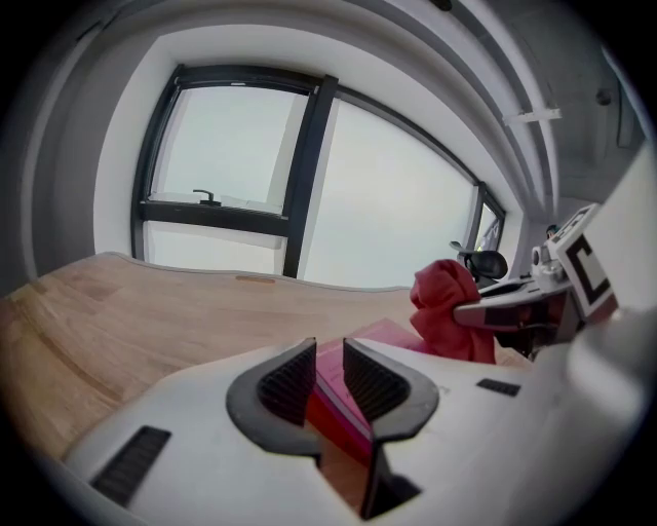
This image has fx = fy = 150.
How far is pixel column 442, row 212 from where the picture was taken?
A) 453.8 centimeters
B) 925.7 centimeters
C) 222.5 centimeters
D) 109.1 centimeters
D
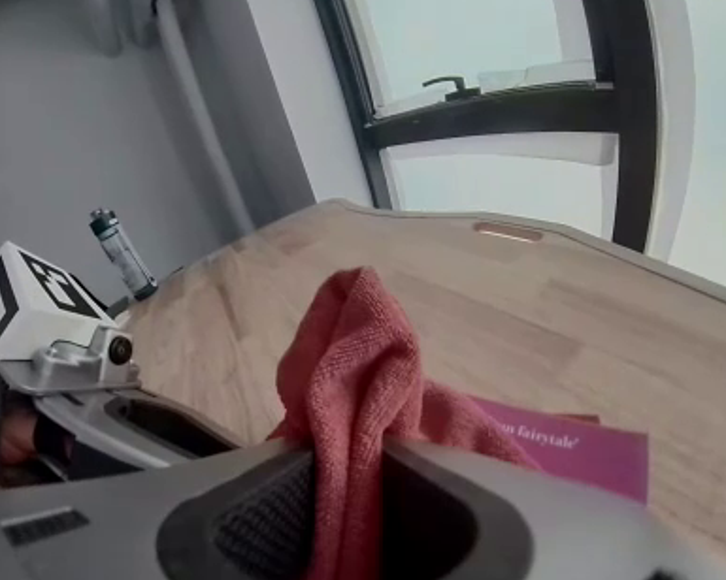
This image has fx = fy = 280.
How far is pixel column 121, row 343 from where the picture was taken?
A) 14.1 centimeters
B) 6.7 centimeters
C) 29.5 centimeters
A
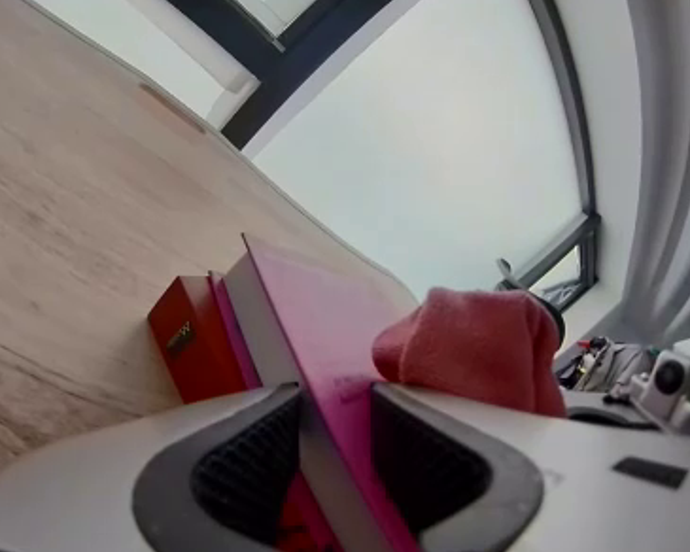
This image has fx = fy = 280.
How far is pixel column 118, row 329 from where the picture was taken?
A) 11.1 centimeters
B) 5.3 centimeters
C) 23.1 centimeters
A
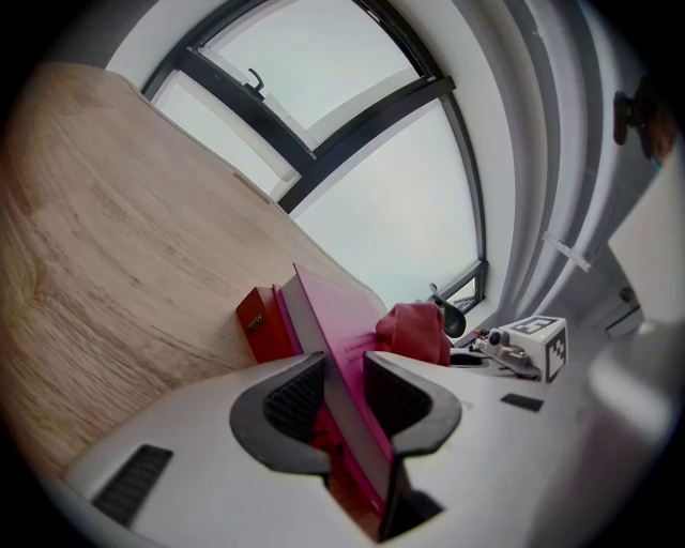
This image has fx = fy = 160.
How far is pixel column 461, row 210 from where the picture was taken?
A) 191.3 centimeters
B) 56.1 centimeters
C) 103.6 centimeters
C
